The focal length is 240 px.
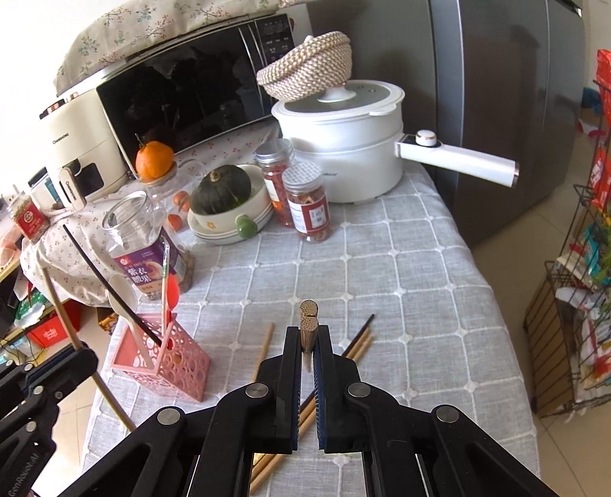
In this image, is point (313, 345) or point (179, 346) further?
point (179, 346)

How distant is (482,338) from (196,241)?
507 millimetres

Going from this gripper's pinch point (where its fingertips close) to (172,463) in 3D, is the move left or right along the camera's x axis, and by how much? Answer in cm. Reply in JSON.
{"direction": "left", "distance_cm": 3.4}

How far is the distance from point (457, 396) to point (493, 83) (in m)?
0.571

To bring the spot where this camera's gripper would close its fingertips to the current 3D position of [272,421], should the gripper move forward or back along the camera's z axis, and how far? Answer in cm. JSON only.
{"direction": "back", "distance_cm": 6.0}

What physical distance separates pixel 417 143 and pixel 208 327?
436 mm

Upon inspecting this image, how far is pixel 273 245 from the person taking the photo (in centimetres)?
47.1

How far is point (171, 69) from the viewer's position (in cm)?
44.4

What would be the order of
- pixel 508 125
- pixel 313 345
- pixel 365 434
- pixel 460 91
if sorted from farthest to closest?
pixel 508 125 > pixel 460 91 > pixel 313 345 > pixel 365 434

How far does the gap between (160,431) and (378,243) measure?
406 mm

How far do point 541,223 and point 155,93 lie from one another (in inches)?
48.87

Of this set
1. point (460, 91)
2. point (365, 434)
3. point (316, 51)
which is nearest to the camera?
point (365, 434)

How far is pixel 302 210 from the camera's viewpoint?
16.01 inches

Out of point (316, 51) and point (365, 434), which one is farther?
point (316, 51)

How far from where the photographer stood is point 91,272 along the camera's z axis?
617mm

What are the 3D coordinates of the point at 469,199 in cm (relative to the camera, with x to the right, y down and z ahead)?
(38.9, -13.8, 58.2)

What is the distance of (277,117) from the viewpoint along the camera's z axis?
17.22 inches

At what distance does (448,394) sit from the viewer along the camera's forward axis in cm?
25.0

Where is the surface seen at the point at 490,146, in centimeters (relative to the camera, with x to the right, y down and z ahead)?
(41.8, -25.1, 50.3)

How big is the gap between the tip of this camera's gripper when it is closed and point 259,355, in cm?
23.3

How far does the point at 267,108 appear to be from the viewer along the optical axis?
59.6 cm

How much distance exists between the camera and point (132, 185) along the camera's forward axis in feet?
1.964

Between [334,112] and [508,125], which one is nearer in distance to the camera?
[334,112]

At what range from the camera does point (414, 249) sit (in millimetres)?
404

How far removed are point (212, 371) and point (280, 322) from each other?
113mm

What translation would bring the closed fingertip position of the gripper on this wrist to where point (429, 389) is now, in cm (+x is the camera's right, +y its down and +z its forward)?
(13.4, 10.8, 13.2)

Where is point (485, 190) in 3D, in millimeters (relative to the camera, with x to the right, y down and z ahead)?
(454, -168, 593)
